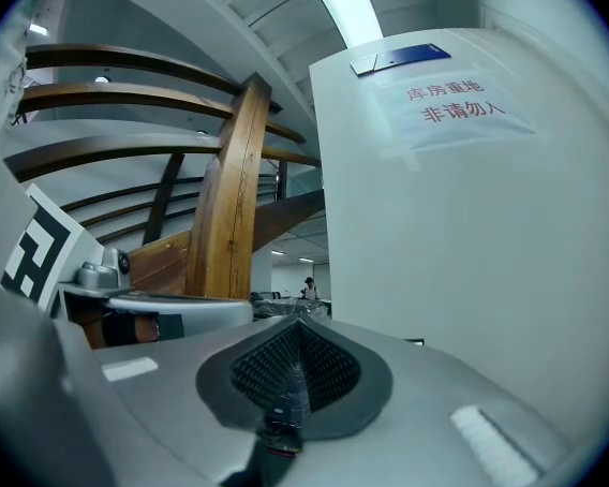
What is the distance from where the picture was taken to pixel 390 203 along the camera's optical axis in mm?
225

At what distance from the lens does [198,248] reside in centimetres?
41.8

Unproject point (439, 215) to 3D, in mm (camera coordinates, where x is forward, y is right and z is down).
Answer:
(187, 189, -39)

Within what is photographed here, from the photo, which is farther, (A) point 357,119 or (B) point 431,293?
(A) point 357,119

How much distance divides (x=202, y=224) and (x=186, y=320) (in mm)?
440

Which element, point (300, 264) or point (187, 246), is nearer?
point (187, 246)

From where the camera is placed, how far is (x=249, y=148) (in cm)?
55.5

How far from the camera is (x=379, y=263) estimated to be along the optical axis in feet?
0.718

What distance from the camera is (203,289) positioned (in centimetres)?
36.8

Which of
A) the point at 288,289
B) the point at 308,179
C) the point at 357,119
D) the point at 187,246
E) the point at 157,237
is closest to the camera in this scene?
the point at 357,119

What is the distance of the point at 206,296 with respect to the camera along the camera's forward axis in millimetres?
360

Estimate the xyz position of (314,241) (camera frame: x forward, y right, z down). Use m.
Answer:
(3.091, 0.195, -0.030)

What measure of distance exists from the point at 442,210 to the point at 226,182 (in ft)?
1.751

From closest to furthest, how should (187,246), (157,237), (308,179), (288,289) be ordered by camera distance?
(187,246) < (157,237) < (288,289) < (308,179)

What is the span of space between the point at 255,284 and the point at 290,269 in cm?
85.2

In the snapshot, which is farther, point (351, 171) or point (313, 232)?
point (313, 232)

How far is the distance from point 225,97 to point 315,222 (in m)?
2.483

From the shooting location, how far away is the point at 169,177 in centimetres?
136.1

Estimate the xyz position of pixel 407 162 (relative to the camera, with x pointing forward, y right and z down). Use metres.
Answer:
(0.219, 0.168, -0.131)

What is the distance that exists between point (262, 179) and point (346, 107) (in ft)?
9.173

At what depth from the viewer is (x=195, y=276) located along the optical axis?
0.399 m

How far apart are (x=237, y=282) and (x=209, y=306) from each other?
37.8 centimetres

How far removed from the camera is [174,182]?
1.411 m
